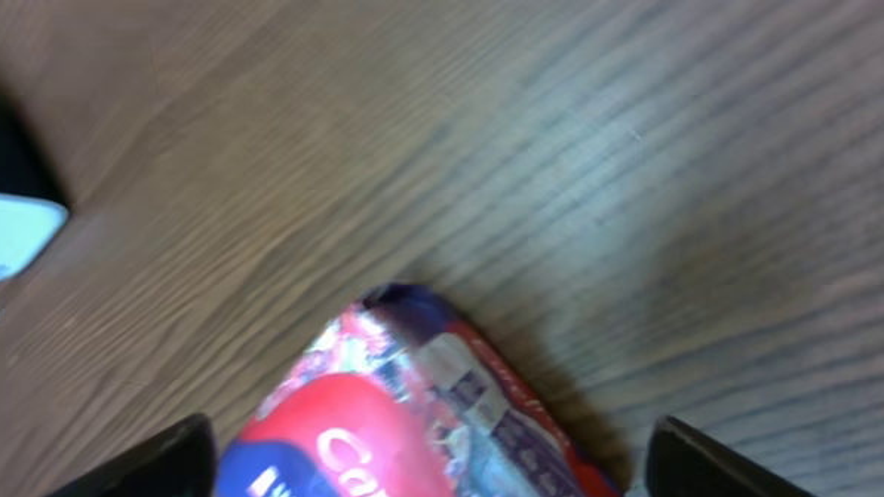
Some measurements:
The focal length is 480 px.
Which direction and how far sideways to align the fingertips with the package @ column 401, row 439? Left by 0.9 cm
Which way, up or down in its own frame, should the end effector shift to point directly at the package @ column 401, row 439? Down
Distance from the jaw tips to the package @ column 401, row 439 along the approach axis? 4.8 cm
